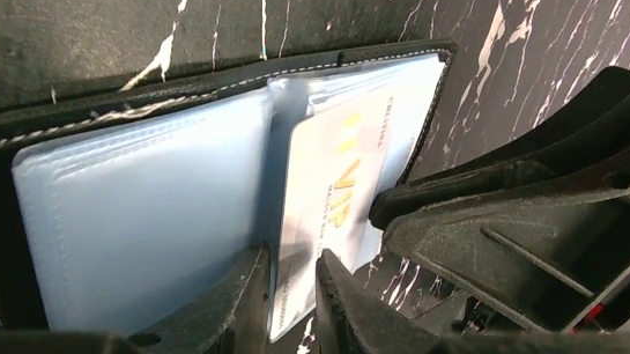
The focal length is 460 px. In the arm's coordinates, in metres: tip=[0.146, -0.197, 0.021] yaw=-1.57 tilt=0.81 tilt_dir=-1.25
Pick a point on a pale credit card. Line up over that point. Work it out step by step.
Pale credit card: pixel (339, 147)
Going straight down, the gripper lands at: (290, 257)
Gap right in the image: about 0.017 m
Gap up in the image: about 0.035 m
Image right, in the arm's axes = (cos(yaw), sin(yaw)) = (cos(-1.57), sin(-1.57)) = (0.001, -1.000)
Image up, in the arm's axes = (-sin(yaw), cos(yaw)) = (1.000, 0.001)
Move = gap right * image right + gap up * image up = 0.017 * (0.001, -1.000) + 0.035 * (1.000, 0.001) = (0.035, -0.017) m
Goal = tip + move = (0.146, -0.197) + (0.035, -0.017) = (0.181, -0.214) m
Distance to move = sqrt(0.035^2 + (-0.017)^2) = 0.039 m
Lined up before moving (within 0.02 m)? 0.039 >= 0.02, so no
